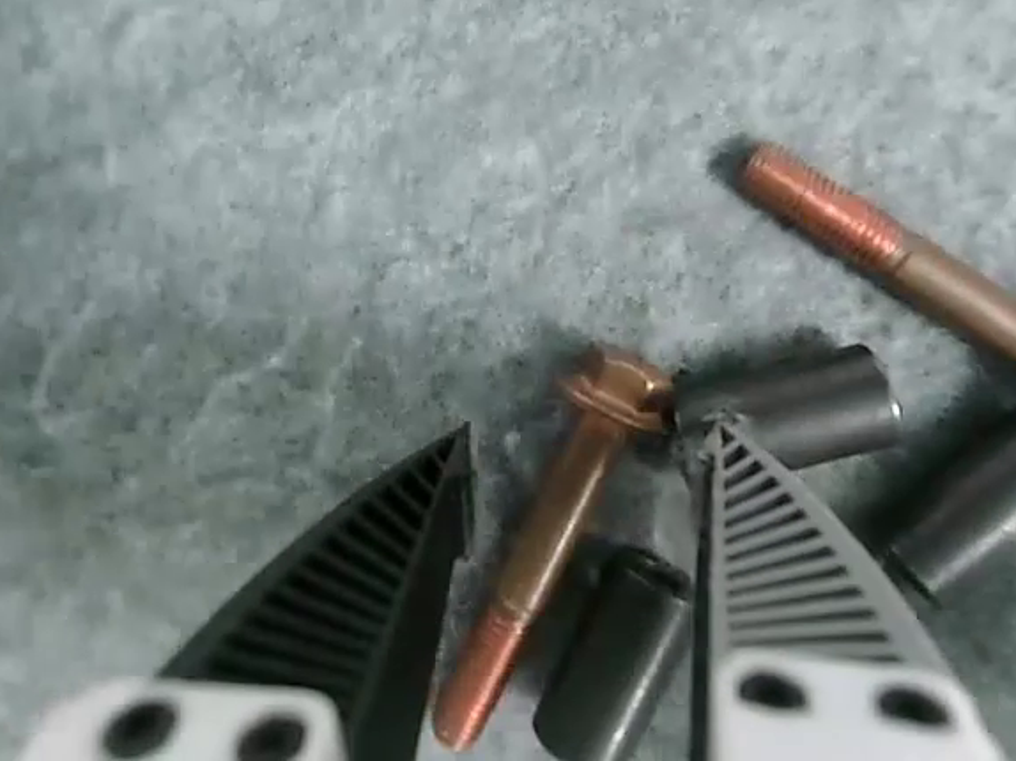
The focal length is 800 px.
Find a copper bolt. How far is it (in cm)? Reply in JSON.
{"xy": [565, 505], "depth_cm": 11.8}
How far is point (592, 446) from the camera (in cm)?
11.8
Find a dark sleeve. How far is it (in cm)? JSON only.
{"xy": [613, 657], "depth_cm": 11.7}
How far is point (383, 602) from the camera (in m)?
0.09
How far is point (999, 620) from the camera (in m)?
0.12
